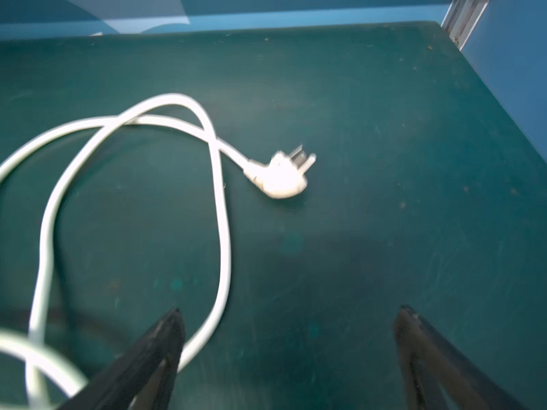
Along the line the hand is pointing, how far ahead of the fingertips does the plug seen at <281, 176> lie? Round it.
around 4 inches
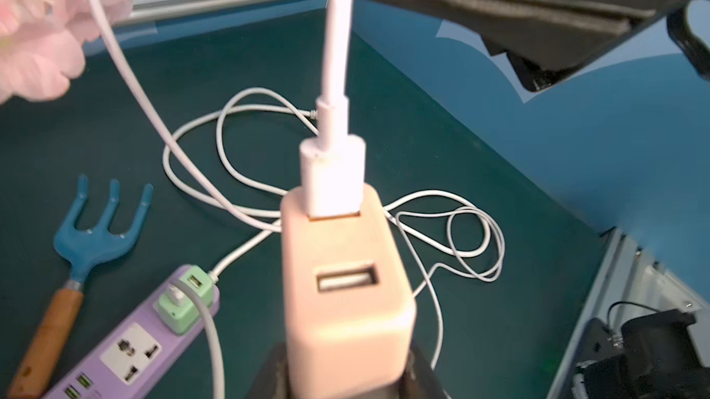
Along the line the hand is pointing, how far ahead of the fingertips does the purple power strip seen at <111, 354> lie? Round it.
around 5 inches
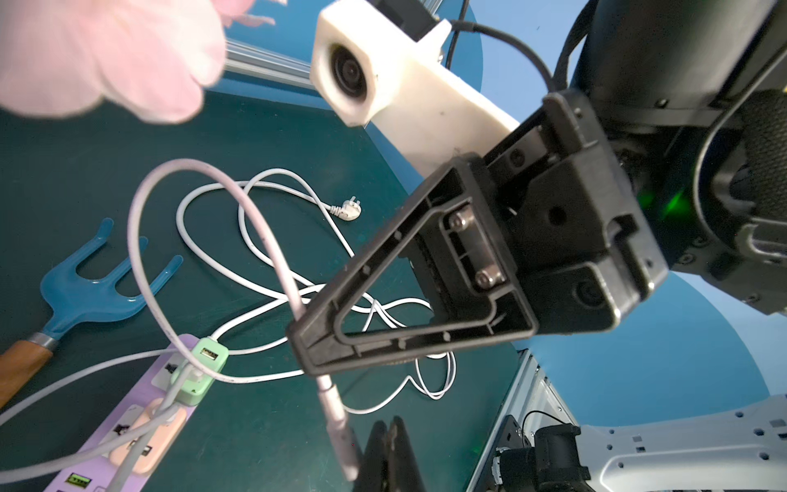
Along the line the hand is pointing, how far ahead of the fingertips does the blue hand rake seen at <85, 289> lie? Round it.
around 6 inches
